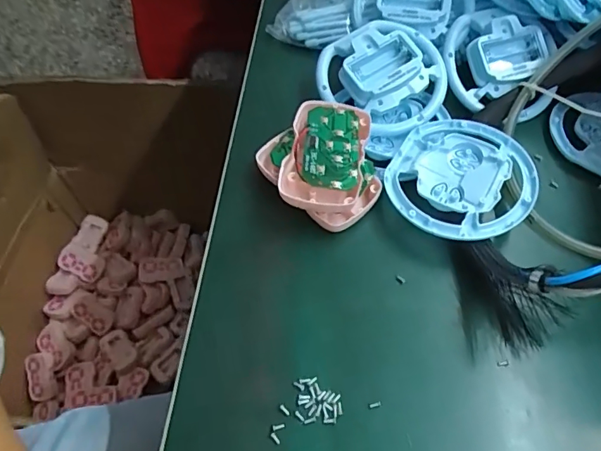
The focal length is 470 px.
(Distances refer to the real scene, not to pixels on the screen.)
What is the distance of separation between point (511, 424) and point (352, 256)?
0.452ft

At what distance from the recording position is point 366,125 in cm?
34.5

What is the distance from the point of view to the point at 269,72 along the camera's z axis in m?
0.422

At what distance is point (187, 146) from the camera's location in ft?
2.939

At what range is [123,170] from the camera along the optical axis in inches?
37.57

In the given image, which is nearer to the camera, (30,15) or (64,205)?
(64,205)

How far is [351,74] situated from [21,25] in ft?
4.713

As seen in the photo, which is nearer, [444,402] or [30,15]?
[444,402]

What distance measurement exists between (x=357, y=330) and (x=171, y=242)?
0.857 meters

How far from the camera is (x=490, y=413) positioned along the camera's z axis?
269 millimetres

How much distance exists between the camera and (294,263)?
1.072ft

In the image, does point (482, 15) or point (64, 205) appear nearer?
point (482, 15)

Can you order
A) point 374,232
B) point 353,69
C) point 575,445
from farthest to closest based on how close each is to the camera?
point 353,69 > point 374,232 > point 575,445

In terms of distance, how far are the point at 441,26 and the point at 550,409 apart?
0.307 metres

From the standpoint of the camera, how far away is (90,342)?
3.286 feet

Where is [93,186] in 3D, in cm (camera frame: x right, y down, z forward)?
(-40.8, -7.9, 98.0)

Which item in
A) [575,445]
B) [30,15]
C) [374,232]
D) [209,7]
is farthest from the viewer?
[30,15]

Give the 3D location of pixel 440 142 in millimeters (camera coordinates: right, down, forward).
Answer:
(106, -62, 347)

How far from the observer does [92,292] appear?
100.1cm

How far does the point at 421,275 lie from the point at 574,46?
22.5 centimetres

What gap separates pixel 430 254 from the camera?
31.5 cm

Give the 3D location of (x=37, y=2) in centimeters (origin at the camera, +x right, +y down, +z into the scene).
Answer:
(-81.6, -70.0, 153.1)

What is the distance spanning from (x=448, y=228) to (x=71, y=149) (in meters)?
0.784
